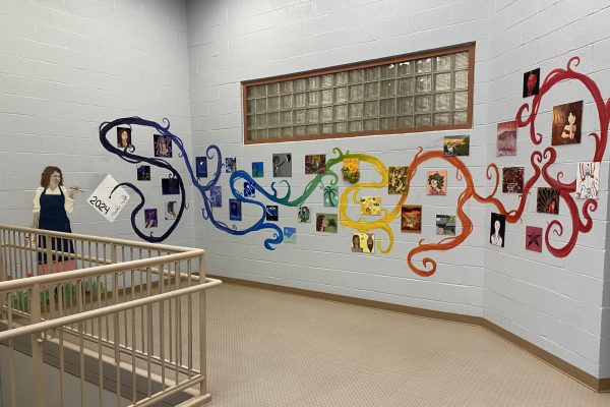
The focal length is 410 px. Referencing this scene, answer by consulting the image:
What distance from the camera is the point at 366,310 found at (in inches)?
158

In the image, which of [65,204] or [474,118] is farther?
[65,204]

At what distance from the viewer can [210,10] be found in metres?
4.94

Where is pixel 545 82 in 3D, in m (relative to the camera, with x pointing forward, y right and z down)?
(2.87, 1.69, -0.85)

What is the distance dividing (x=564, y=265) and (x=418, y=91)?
75.6 inches

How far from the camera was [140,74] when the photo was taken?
15.4 ft

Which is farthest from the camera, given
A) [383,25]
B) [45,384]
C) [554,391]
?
[383,25]

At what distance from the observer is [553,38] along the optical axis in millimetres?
2793

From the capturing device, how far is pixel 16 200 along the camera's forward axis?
381 cm

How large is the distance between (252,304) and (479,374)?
2291mm

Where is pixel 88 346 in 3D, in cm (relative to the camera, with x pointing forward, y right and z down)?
(290, -153, 101)

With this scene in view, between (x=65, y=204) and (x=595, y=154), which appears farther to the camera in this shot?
(x=65, y=204)

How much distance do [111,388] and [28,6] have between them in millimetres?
3471

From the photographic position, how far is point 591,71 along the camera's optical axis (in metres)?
2.54

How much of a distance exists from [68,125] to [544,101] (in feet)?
14.0

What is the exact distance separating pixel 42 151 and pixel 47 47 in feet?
3.26

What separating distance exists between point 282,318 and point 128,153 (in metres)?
2.55

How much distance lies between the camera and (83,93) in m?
4.22

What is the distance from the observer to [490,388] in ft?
8.33

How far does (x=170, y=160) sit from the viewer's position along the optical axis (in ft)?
16.5

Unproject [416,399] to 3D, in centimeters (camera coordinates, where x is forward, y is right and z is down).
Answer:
(241, 66, 115)

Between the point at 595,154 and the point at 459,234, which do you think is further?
the point at 459,234

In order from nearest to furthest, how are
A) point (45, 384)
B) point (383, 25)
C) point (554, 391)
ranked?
1. point (554, 391)
2. point (45, 384)
3. point (383, 25)
